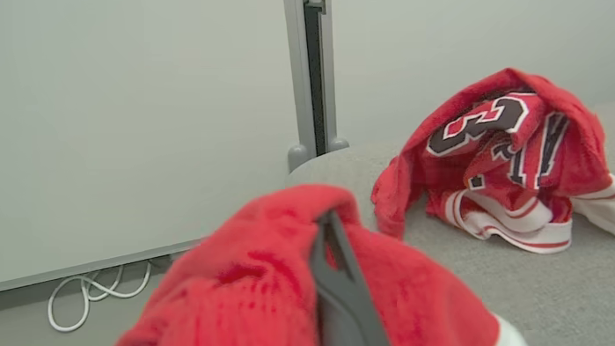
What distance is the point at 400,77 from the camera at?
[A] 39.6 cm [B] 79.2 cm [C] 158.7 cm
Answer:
[B]
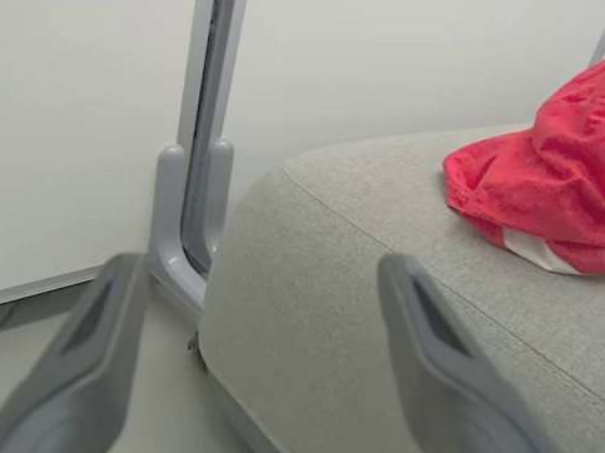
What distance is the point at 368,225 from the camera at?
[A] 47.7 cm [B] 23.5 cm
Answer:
[A]
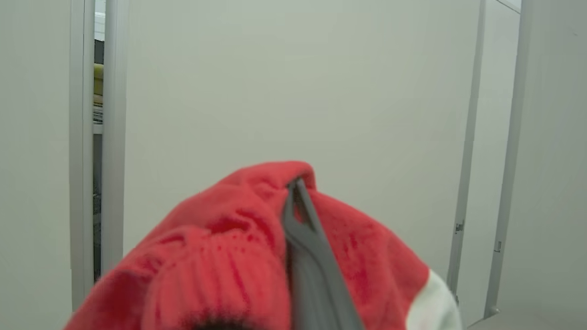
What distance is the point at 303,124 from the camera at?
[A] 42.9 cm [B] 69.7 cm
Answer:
[B]
